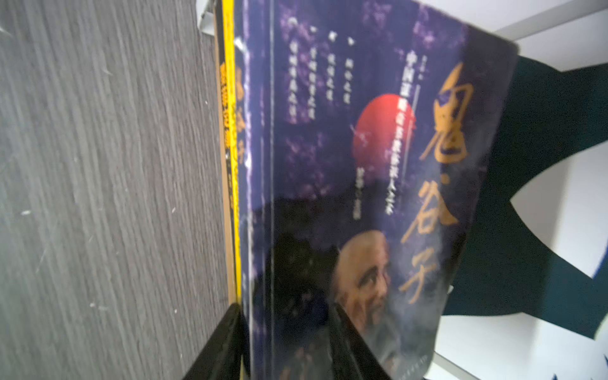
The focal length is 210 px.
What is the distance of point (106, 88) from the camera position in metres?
0.113

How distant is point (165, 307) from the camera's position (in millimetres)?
143

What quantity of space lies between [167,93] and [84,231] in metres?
0.086

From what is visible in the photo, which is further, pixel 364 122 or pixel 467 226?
pixel 467 226

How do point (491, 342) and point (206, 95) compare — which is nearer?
point (206, 95)

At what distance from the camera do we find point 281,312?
0.262 feet

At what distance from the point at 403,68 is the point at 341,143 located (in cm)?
4.1

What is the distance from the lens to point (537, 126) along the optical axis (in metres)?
0.210

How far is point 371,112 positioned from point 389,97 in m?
0.011

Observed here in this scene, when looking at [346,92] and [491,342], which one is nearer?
[346,92]

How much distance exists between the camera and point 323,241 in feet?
0.288

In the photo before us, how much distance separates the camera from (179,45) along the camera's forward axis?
0.130 metres

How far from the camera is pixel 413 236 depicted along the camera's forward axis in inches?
4.63

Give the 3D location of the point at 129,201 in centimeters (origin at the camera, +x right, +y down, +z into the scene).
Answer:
(-9.4, 0.5, 12.5)

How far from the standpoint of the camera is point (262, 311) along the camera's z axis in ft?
0.249

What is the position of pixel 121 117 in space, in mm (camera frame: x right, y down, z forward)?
(-94, -39, 118)

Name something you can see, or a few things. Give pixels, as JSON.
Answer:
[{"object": "yellow-edged book", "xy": [229, 98]}]

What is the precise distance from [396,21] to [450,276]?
0.489 feet
